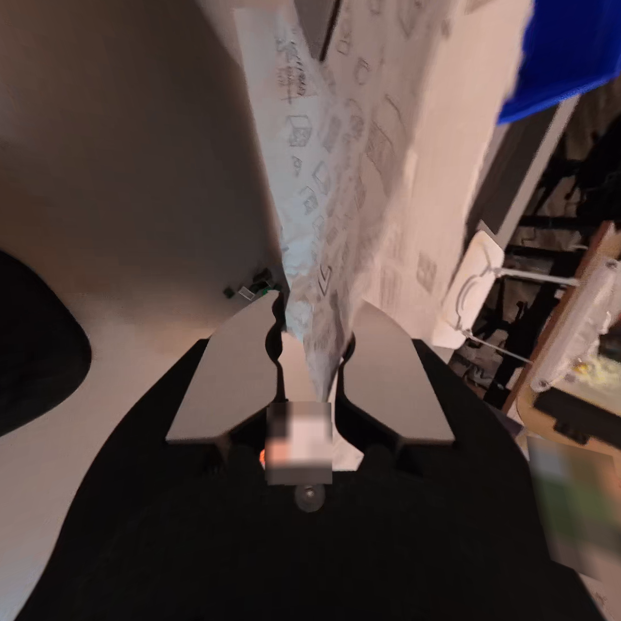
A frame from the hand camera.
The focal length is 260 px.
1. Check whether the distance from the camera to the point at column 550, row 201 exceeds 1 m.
yes
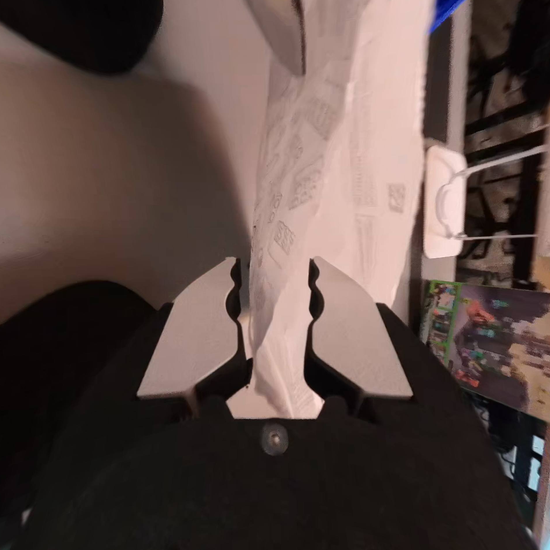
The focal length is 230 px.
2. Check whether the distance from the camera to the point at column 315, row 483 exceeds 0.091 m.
no
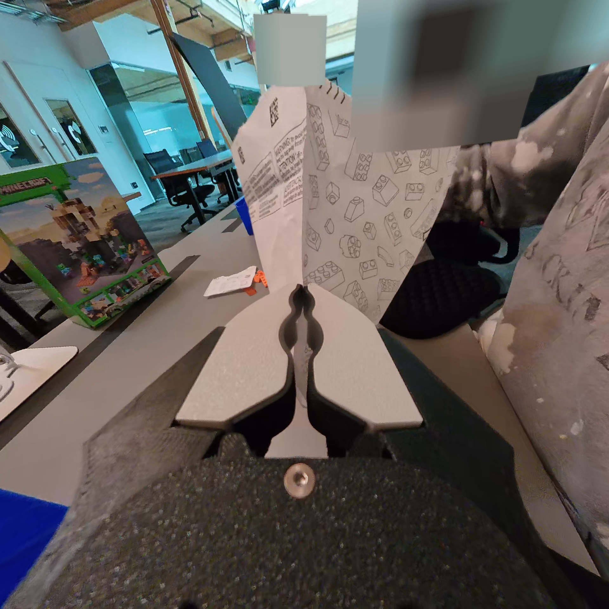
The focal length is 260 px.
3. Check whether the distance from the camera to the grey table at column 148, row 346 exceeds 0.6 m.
no
